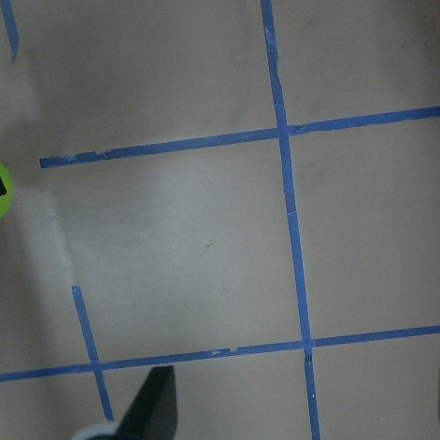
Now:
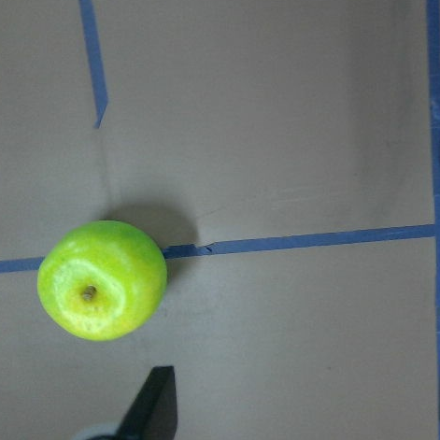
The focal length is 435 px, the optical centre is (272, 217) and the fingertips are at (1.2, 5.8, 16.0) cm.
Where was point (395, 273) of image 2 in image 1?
[251, 168]
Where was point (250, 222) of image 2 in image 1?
[136, 133]
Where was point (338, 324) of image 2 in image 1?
[211, 211]
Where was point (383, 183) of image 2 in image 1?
[234, 97]
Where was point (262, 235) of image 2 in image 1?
[146, 143]
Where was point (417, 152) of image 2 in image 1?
[258, 71]
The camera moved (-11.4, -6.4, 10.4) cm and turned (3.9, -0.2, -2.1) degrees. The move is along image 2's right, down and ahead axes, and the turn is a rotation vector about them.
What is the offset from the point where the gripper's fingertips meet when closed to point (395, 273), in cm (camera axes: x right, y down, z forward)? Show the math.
Same point in image 1: (251, 168)
Lens distortion: small
With the camera's turn undone = (251, 168) rotated by (-3.9, 0.2, 2.1) degrees = (254, 197)
Shift in x = 254 − 395 = -141 px
Pixels from centre = 254 − 272 = -18 px
Depth = (focal length × move right − pixels from centre × move ahead) / shift = (435 × (-11.4) − (-18) × 10.4) / (-141) = (-4959 − (-187.2)) / (-141) = -4771.8 / (-141) = 33.8 cm
Right of the camera = (x − centre x) × depth / focal length = (395 − 272) × 33.8 / 435 = 9.6 cm
Down from the camera = (y − centre y) × depth / focal length = (273 − 217) × 33.8 / 435 = 4.4 cm
From the fingertips = (right, down, depth) − fingertips = (9.6, 4.4, 33.8) − (1.2, 5.8, 16.0) = (8.4, -1.4, 17.8) cm
Between the fingers? no
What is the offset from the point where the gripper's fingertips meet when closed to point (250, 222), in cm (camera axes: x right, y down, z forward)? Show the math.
Same point in image 1: (136, 133)
Lens distortion: small
With the camera's turn undone = (136, 133) rotated by (-3.9, 0.2, 2.1) degrees = (142, 159)
Shift in x = 142 − 250 = -108 px
Pixels from centre = 142 − 272 = -130 px
Depth = (focal length × move right − pixels from centre × move ahead) / shift = (435 × (-11.4) − (-130) × 10.4) / (-108) = (-4959 − (-1352)) / (-108) = -3607 / (-108) = 33.4 cm
Right of the camera = (x − centre x) × depth / focal length = (250 − 272) × 33.4 / 435 = -1.7 cm
Down from the camera = (y − centre y) × depth / focal length = (222 − 217) × 33.4 / 435 = 0.4 cm
From the fingertips = (right, down, depth) − fingertips = (-1.7, 0.4, 33.4) − (1.2, 5.8, 16.0) = (-2.9, -5.4, 17.4) cm
Between the fingers? no
